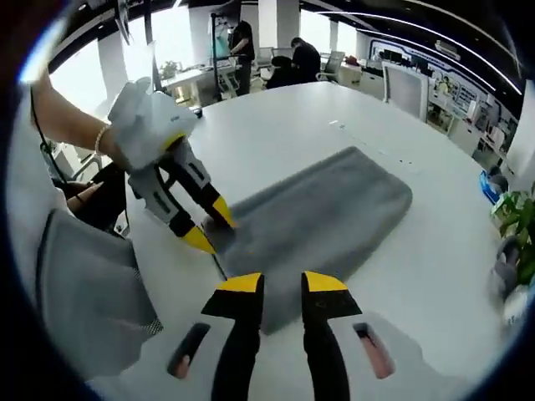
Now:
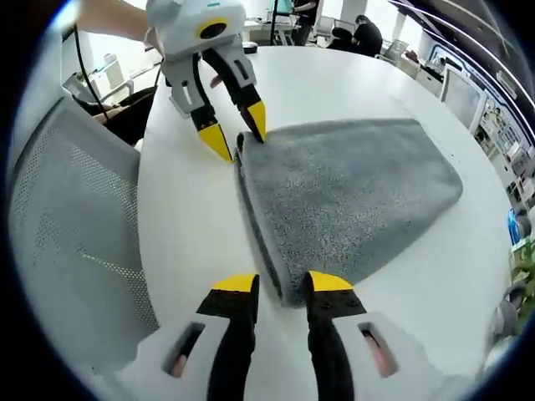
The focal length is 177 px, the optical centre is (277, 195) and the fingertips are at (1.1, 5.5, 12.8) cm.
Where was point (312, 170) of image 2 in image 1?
[266, 237]
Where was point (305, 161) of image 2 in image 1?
[260, 231]
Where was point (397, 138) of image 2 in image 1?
[338, 175]
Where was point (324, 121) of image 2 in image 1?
[272, 185]
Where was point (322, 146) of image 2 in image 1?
[271, 212]
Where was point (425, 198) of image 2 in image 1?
[369, 224]
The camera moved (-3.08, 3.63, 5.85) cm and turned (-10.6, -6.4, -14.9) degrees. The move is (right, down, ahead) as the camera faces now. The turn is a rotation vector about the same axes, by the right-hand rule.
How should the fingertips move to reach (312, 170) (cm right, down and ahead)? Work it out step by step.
Match in image 1: (266, 237)
Lens distortion: small
Without the rotation = (266, 237) rotated by (10.6, 6.4, 14.9) degrees = (280, 202)
Disparity in x = 280 − 312 = -32 px
Pixels from centre = 280 − 277 = 3 px
Depth = (focal length × move right − pixels from centre × move ahead) ÷ disparity = (177 × (-3.08) − 3 × 5.85) ÷ (-32) = (-545.16 − 17.55) ÷ (-32) = -562.71 ÷ (-32) = 17.6 cm
Right of the camera = (x − centre x) × depth ÷ focal length = (312 − 277) × 17.6 ÷ 177 = 3.5 cm
Down from the camera = (y − centre y) × depth ÷ focal length = (170 − 195) × 17.6 ÷ 177 = -2.5 cm
From the fingertips = (right, down, depth) − fingertips = (3.5, -2.5, 17.6) − (1.1, 5.5, 12.8) = (2.4, -8.0, 4.8) cm
If I closed now, would that point be between the fingertips? no
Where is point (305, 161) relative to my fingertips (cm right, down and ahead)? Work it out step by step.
Match in image 1: (260, 231)
Lens distortion: small
Without the rotation = (260, 231) rotated by (10.6, 6.4, 14.9) degrees = (276, 195)
Disparity in y = 195 − 161 = 34 px
Pixels from centre = 195 − 195 = 0 px
Depth = (focal length × move down − pixels from centre × move ahead) ÷ disparity = (177 × 3.63 − 0 × 5.85) ÷ 34 = (642.51 − 0) ÷ 34 = 642.51 ÷ 34 = 18.9 cm
Right of the camera = (x − centre x) × depth ÷ focal length = (305 − 277) × 18.9 ÷ 177 = 3.0 cm
Down from the camera = (y − centre y) × depth ÷ focal length = (161 − 195) × 18.9 ÷ 177 = -3.6 cm
From the fingertips = (right, down, depth) − fingertips = (3.0, -3.6, 18.9) − (1.1, 5.5, 12.8) = (1.9, -9.1, 6.1) cm
If I closed now, would that point be between the fingertips? no
